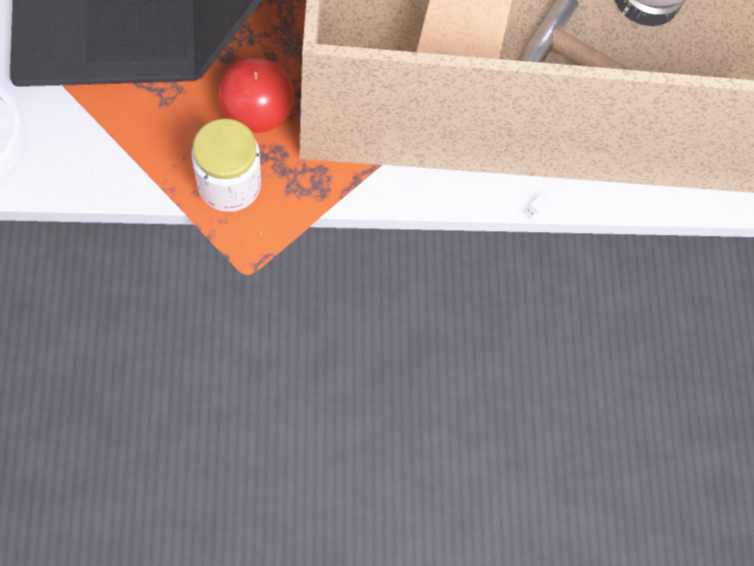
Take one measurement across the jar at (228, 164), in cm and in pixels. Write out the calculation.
Physical size ≈ 6.7 cm
Edges: (194, 168), (259, 161)
Size in pixels = √((259 − 194)² + (168 − 161)²) = 65 px
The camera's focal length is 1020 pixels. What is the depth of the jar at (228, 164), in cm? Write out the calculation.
Distance from the camera = focal length × physical size / size in pixels = 1020 × 6.7 / 65 = 105.1 cm
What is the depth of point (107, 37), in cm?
116.9
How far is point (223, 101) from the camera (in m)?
1.111
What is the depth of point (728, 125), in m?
1.041
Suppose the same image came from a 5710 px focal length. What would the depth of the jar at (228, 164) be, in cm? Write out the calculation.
Distance from the camera = focal length × physical size / size in pixels = 5710 × 6.7 / 65 = 588.6 cm
